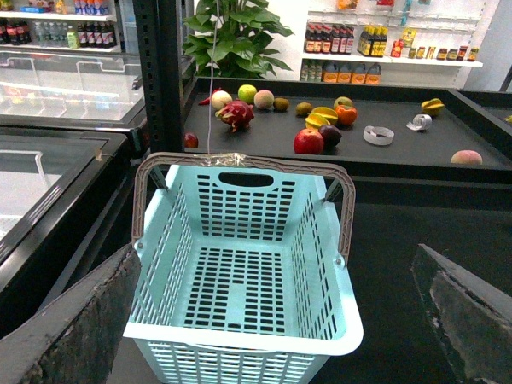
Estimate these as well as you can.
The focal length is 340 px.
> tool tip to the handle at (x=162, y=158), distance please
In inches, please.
Distance from the claw tips to the handle at (x=162, y=158) is estimated at 14.2 in.
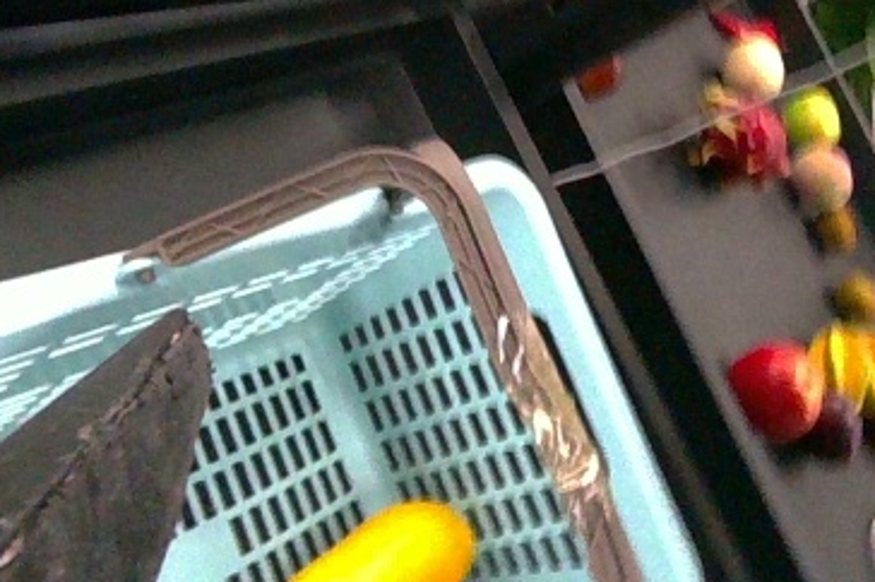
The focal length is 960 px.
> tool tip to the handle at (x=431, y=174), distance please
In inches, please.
Distance from the claw tips to the handle at (x=431, y=174) is estimated at 9.6 in.
